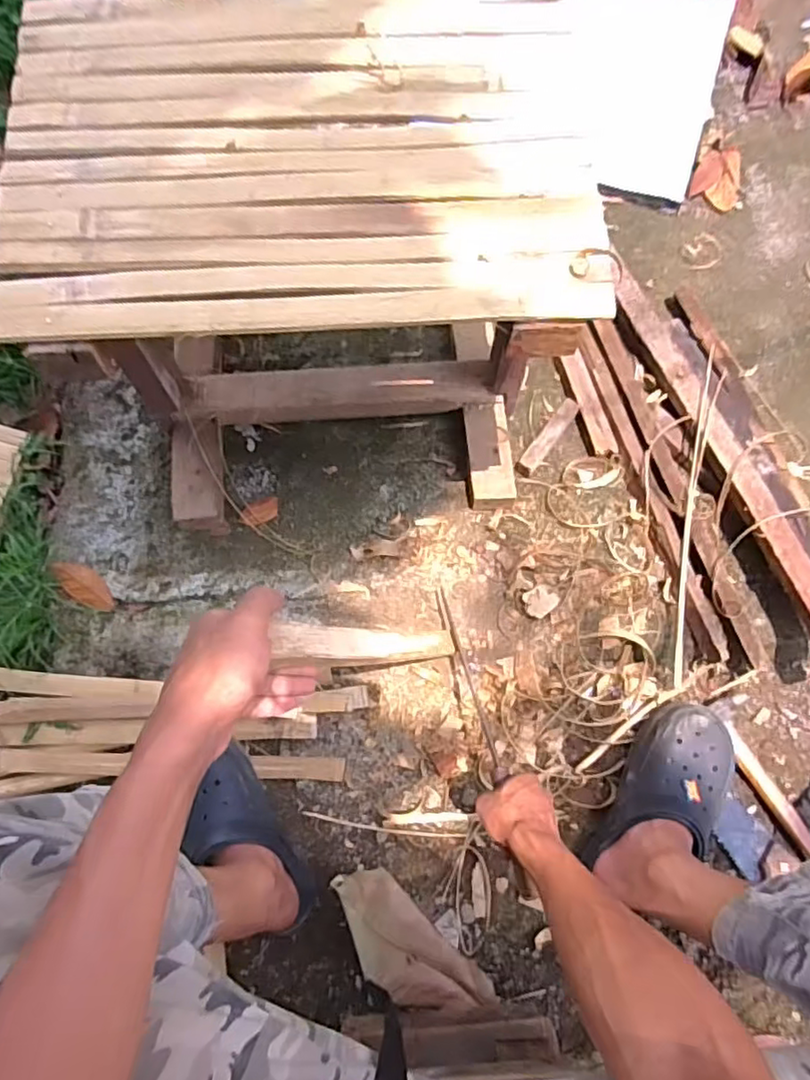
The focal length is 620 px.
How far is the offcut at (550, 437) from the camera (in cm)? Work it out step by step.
Edges: (575, 402), (521, 474)
Physical size ≈ 12.3 cm
Size in the image = sqrt((575 - 521)^2 + (474 - 402)^2) = 90 px
Depth = focal length * physical size / size in the image = 620 * 12.3 / 90 = 84.7 cm
